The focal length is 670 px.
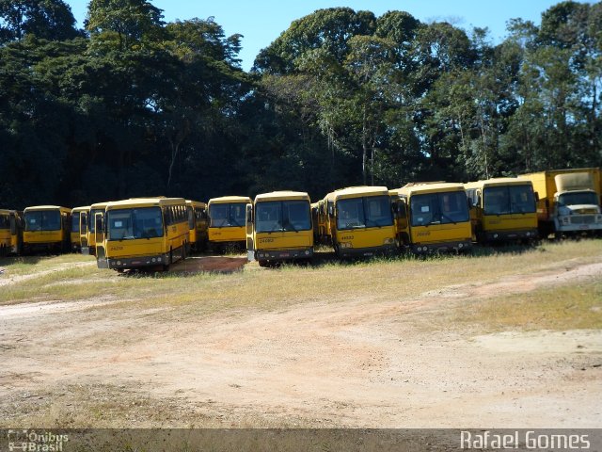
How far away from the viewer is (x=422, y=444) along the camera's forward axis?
21.6 feet

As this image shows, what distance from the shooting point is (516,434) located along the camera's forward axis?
21.8 ft

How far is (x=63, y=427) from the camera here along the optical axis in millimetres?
7398

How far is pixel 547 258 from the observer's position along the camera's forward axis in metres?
20.3

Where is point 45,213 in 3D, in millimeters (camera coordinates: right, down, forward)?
(-14505, -721, 38094)

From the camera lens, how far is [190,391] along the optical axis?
902 centimetres

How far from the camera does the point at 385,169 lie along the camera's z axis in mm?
49406

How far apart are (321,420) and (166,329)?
670cm

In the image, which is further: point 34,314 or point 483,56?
point 483,56

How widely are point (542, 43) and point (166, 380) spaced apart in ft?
149

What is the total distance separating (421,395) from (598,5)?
44.8 metres

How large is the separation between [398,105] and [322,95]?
571 cm

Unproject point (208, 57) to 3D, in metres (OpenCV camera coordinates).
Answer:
(-7.70, -13.96, 55.75)

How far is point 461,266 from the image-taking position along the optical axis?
19.8 metres

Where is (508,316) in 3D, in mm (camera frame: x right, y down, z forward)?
(3728, 1631, 12055)

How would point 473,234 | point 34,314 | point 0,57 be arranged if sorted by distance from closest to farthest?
1. point 34,314
2. point 473,234
3. point 0,57

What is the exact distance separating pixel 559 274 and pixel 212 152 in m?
41.1

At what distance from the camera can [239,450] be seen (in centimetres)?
642

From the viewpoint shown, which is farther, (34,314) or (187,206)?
(187,206)

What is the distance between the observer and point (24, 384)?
9664 mm

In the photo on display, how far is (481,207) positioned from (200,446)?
2128cm

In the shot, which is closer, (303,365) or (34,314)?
(303,365)

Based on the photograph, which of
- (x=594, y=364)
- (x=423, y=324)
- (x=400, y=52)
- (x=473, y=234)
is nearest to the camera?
(x=594, y=364)
